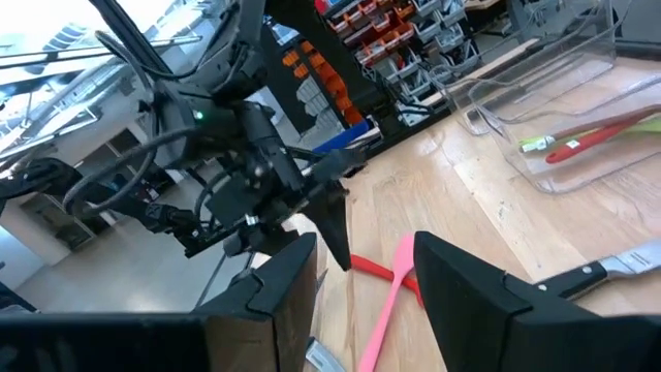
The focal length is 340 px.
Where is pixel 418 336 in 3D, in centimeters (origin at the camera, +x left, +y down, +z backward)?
(-8.4, 14.4, -32.2)

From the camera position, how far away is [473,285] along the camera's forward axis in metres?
0.069

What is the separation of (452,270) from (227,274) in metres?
2.958

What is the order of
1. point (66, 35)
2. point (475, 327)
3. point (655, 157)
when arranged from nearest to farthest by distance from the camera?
1. point (475, 327)
2. point (655, 157)
3. point (66, 35)

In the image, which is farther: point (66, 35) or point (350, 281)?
point (66, 35)

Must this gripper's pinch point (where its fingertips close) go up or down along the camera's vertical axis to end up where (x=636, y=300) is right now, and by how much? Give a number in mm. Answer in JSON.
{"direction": "down", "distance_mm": 64}

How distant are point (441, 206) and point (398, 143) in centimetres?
29.9

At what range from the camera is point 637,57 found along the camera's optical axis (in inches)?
18.97

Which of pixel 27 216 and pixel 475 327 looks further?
pixel 27 216

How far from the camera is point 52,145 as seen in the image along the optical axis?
4979 millimetres

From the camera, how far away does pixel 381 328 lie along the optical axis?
346 mm

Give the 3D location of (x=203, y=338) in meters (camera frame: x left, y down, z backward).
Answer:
(0.013, 0.016, -0.035)

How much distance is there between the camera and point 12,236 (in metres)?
4.676

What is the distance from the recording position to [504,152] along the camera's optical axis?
486 millimetres

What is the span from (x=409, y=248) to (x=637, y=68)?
0.417 meters

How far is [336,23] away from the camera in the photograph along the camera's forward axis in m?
2.173

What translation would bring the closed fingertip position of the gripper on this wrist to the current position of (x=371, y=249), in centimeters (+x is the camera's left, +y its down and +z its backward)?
(-4.6, 7.0, -37.0)

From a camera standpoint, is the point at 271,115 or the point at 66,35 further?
the point at 66,35

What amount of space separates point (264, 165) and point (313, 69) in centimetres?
252.8

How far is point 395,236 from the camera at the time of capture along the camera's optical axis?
1.551ft

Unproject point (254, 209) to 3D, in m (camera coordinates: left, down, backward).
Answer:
(0.077, 0.021, -0.335)

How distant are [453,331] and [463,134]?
0.575 metres

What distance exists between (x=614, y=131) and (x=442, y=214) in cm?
21.0

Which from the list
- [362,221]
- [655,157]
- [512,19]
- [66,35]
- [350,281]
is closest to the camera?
[655,157]

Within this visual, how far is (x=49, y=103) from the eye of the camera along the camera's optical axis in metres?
4.761

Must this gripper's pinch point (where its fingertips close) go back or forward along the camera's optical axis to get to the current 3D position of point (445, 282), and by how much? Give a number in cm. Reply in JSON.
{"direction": "back", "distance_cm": 2.7}

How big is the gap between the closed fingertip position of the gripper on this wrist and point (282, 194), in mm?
220
